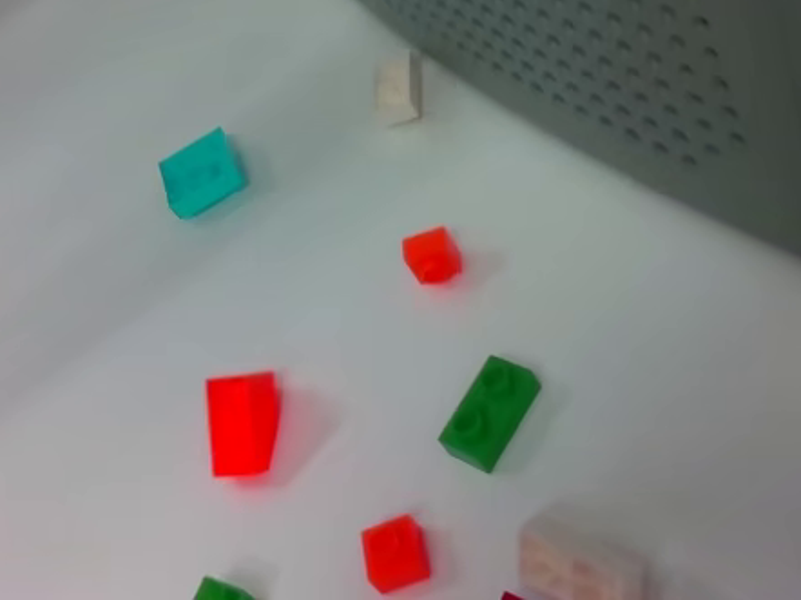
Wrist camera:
To drag the small red block at 397,562 across to the green block at 477,435, does it go up or down in the image?
A: down
B: up
Answer:
B
Would the gripper, opening to 0.034 m, be too small for the dark red block at 434,260?
A: Yes
B: No
Answer:
B
Toward the dark red block at 434,260, does the green block at 477,435 need to move up or down in the image?
A: down
B: up
Answer:
B
Would the green block at 477,435 turn out narrow enough for fingers spreading to 0.03 m?
A: Yes
B: No
Answer:
A
Up or down in the image: which way must the white block at 401,78 move to reach the dark red block at 434,260?
A: down
B: up
Answer:
A
In the robot's view, is the white block at 401,78 wider than 0.04 m?
A: Yes
B: No
Answer:
B
